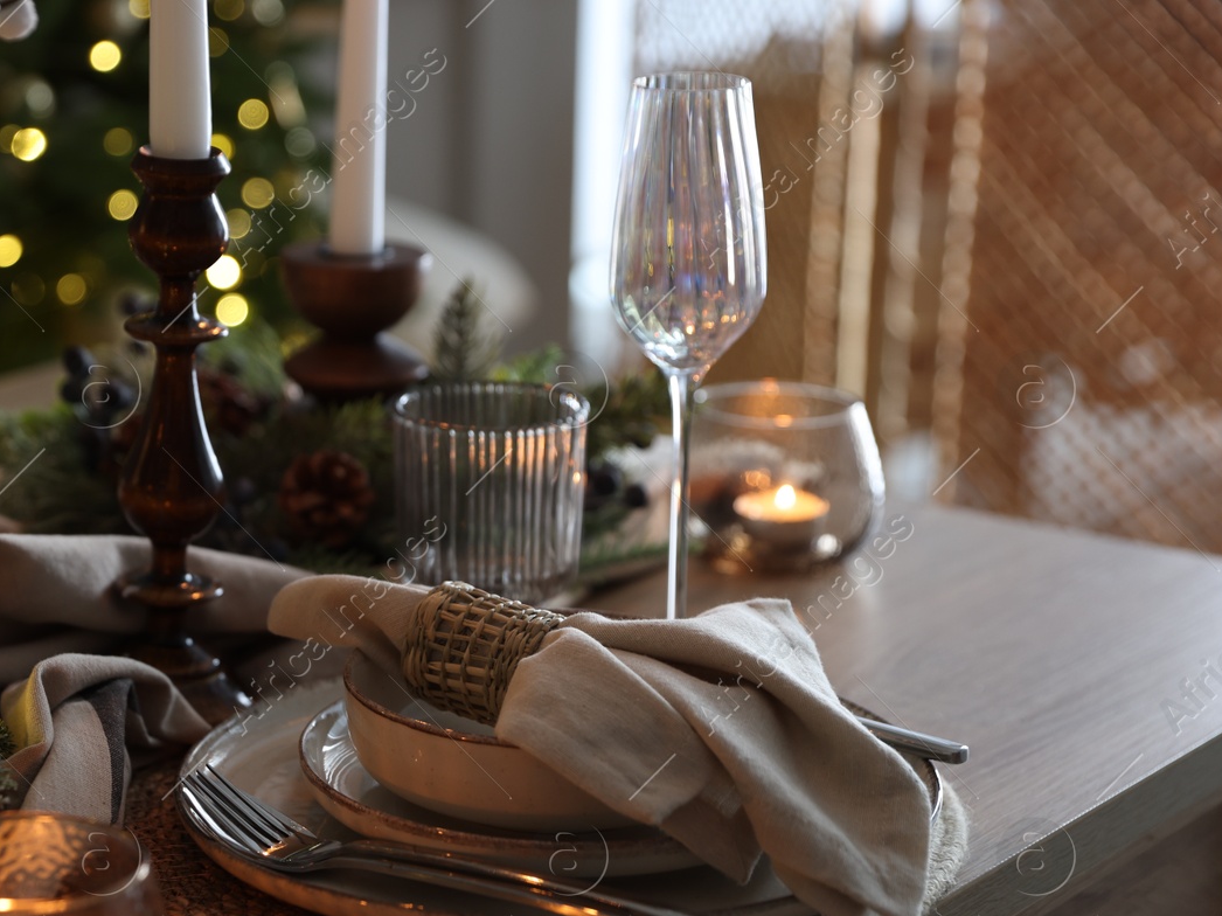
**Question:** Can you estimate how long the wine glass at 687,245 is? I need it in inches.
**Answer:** 10.2 in

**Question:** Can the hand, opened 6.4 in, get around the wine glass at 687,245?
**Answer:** yes

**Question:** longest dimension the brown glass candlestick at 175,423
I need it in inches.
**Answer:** 10.6 in

